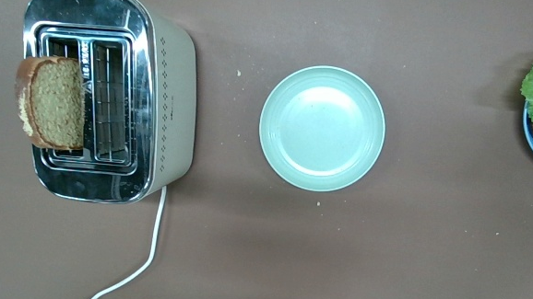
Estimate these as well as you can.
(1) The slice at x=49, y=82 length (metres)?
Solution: 0.100 m
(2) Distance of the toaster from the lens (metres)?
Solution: 0.404 m
